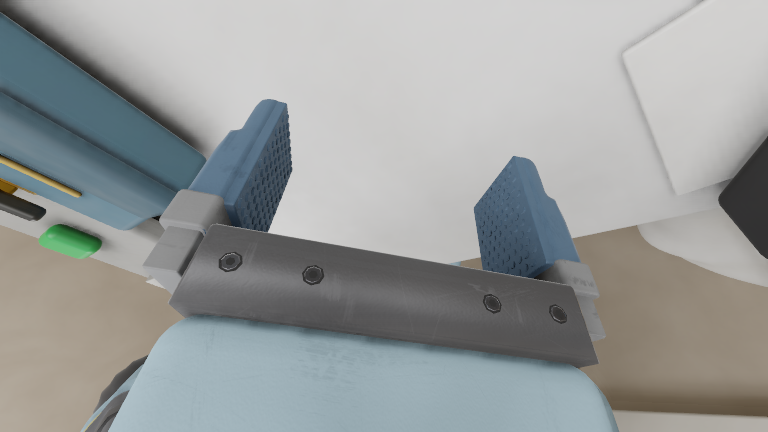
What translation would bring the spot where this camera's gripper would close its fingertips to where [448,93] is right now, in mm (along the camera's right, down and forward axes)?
(53, -86, 121)

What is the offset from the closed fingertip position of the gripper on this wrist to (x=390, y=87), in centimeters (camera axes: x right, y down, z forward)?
(0.1, -9.1, 12.1)

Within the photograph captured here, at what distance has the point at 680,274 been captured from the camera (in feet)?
3.870

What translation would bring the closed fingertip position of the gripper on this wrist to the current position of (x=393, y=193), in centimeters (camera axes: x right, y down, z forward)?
(0.7, -0.5, 23.5)

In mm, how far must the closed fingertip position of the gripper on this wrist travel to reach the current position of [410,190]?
230

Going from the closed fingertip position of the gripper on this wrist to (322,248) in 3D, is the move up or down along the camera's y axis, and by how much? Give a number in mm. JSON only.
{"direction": "down", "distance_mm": 32}

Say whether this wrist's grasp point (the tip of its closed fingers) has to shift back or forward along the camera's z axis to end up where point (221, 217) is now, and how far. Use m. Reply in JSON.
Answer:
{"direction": "back", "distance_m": 0.052}

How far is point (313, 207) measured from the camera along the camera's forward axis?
0.401 metres

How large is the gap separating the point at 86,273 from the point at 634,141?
10.305 feet

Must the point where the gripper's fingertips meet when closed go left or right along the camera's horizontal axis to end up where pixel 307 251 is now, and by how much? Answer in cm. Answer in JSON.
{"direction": "left", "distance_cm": 2.3}

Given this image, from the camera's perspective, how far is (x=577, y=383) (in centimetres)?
6.0

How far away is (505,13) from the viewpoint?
20.0cm

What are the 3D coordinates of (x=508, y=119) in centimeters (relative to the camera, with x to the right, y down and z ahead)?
(11.9, -9.2, 26.6)

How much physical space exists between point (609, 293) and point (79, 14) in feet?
5.681

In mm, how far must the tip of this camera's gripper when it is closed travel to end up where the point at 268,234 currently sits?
76

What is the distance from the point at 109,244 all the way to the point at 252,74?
0.386m

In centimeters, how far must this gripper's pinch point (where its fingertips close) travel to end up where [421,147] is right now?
18.2

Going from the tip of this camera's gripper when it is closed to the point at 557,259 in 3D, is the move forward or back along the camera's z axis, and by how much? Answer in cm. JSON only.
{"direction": "back", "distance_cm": 4.0}

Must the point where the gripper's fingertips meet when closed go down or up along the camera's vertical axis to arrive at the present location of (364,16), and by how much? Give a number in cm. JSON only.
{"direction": "up", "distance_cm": 12.4}

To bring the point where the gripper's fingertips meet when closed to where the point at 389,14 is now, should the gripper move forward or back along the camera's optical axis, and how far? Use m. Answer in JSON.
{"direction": "forward", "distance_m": 0.076}
